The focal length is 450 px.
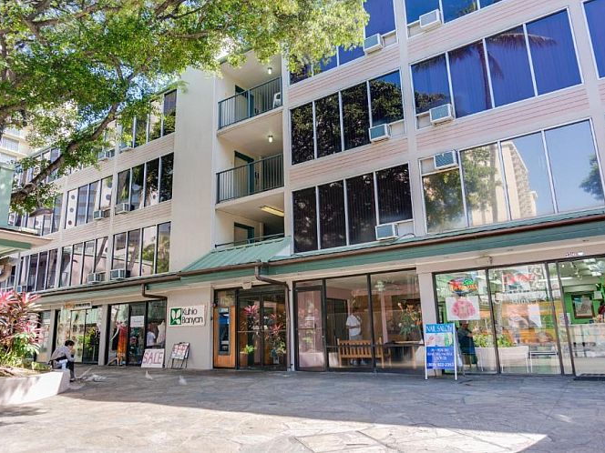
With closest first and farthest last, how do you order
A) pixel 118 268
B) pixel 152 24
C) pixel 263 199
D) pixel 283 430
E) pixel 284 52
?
pixel 283 430 < pixel 152 24 < pixel 284 52 < pixel 263 199 < pixel 118 268

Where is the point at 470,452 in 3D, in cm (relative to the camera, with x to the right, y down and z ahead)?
(174, 234, 469)

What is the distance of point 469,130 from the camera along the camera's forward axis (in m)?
11.7

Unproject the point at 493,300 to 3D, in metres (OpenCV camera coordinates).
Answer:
(4.55, 1.77, 10.82)

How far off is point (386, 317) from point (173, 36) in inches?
358

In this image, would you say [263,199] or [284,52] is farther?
[263,199]

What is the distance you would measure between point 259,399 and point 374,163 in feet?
24.6

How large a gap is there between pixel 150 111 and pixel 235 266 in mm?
5100

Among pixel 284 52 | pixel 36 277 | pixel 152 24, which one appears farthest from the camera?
pixel 36 277

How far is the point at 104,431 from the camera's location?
240 inches

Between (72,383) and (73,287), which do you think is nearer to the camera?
(72,383)

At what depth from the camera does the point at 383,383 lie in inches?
397

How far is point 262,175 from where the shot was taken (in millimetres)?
17171

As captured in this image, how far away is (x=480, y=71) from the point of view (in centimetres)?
1181

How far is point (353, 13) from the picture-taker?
11253mm

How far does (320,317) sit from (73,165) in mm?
8136

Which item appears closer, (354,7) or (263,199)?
(354,7)

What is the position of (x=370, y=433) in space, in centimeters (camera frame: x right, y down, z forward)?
(83, 255, 555)

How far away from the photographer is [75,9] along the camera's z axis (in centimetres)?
1092

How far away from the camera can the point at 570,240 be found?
929cm

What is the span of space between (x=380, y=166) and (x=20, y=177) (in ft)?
83.3

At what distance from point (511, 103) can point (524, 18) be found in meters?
2.16

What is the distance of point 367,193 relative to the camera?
13.1m
